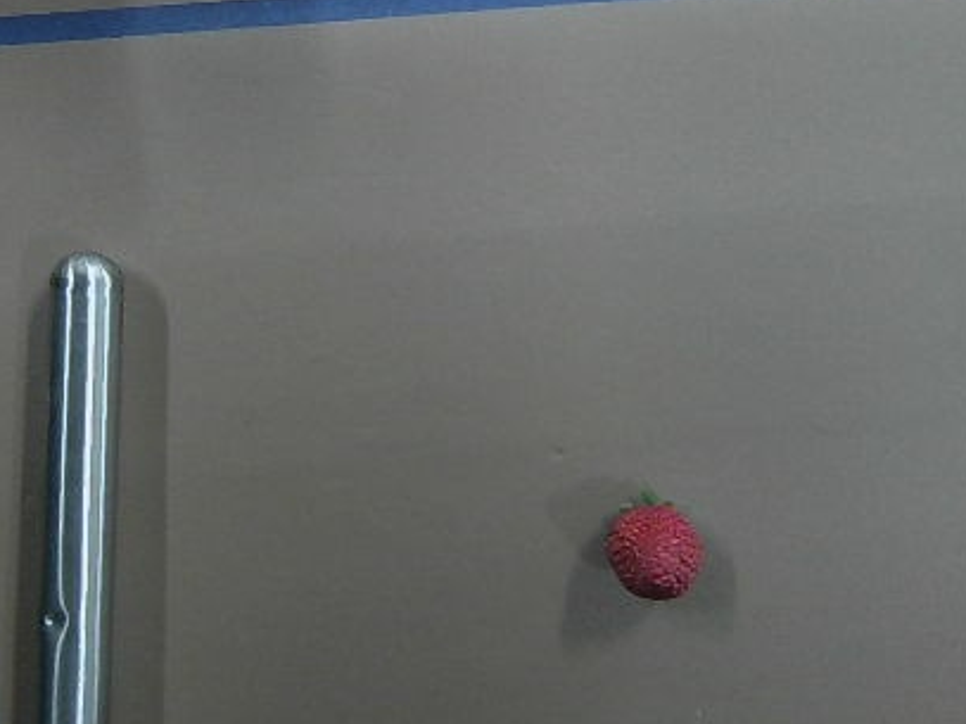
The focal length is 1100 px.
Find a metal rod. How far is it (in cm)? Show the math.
Location: (86, 283)
Opposite edges: (49, 524), (113, 525)
Apparent size = sqrt((113 - 49)**2 + (525 - 524)**2) = 64 px
Real size ~ 2.0 cm
Depth = focal length * real size / apparent size = 1100 * 2.0 / 64 = 34.4 cm
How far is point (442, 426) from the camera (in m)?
0.378
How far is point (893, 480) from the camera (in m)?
0.379
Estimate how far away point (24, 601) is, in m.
0.376
